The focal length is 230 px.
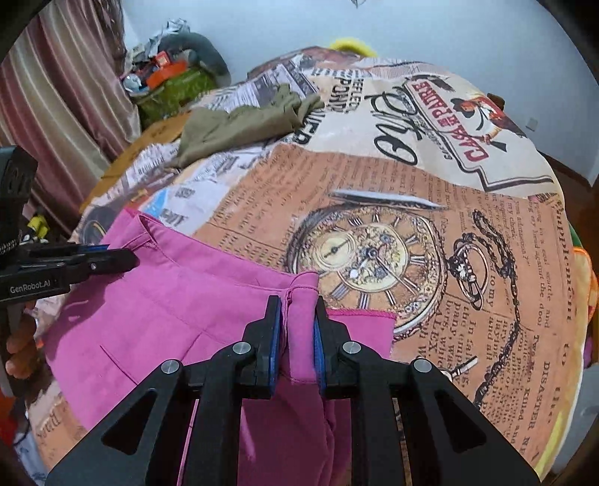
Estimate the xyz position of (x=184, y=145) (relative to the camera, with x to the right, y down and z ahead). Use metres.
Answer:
(-0.224, -0.211, 0.407)

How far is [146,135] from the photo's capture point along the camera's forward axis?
0.716 meters

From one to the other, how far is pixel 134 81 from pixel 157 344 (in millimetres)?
2020

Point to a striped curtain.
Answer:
[55, 93]

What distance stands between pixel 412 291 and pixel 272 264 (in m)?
0.110

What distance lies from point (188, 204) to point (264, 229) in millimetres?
99

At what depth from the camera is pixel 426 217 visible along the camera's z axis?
0.184 meters

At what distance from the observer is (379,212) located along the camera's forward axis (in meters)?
0.200

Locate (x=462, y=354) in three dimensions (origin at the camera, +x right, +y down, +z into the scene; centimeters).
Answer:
(11.7, 7.3, 11.3)

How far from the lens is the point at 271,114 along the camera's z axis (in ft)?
0.926

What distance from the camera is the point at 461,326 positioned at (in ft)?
0.413

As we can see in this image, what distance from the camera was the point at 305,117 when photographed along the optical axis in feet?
1.017

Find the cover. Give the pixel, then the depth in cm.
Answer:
(449, 223), 17.5 cm

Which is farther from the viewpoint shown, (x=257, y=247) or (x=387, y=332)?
(x=257, y=247)

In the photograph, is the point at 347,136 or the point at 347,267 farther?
the point at 347,136

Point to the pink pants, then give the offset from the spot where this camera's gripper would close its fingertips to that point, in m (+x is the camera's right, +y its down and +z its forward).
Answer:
(168,299), offset (-0.084, -0.002, 0.007)

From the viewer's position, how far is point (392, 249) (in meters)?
0.170

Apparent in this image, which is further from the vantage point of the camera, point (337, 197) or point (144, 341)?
point (337, 197)

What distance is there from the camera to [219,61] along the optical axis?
114.9cm

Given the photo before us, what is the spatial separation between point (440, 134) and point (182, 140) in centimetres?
48.0
